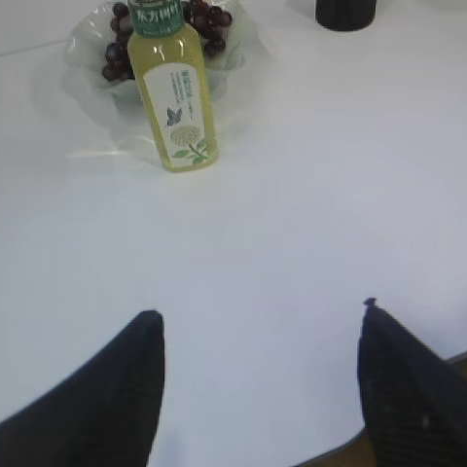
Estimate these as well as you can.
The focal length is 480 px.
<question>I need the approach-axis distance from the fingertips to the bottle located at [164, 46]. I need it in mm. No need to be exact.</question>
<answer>Approx. 309 millimeters.</answer>
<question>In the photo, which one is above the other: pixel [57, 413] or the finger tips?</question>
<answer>The finger tips.</answer>
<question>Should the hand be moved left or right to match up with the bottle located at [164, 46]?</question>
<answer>Left.</answer>
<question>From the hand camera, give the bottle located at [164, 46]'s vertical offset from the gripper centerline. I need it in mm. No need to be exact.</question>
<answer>63 millimeters up.</answer>
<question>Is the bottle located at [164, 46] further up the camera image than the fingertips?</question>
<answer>Yes.</answer>
